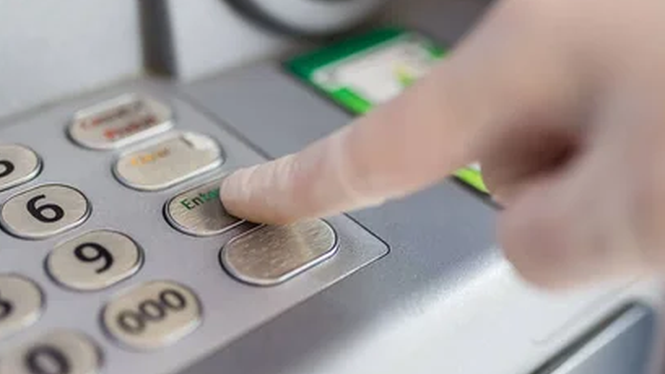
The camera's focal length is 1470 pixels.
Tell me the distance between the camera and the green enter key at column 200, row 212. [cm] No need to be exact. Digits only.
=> 23
